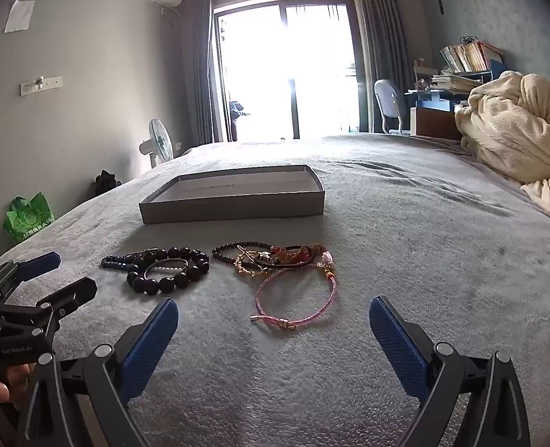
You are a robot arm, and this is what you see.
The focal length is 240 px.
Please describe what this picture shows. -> It shows a bright room seen across a grey-covered bed, with several beaded and corded bracelets and a shallow tray on it, dark gripper jaws with blue pads in the foreground, and a glass door with curtains at the back.
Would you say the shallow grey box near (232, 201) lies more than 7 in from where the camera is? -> yes
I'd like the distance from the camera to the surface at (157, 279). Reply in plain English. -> Roughly 8.5 in.
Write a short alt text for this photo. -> Bracelets and a shallow open box lie on a grey bedspread in front of gripper jaws in a bedroom.
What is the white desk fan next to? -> The white fan is next to the bed, near the wall on the left.
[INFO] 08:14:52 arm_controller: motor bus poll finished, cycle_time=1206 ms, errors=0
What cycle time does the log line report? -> The log line reports a cycle time of 1206 ms.
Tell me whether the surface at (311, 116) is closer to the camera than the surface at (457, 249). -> no
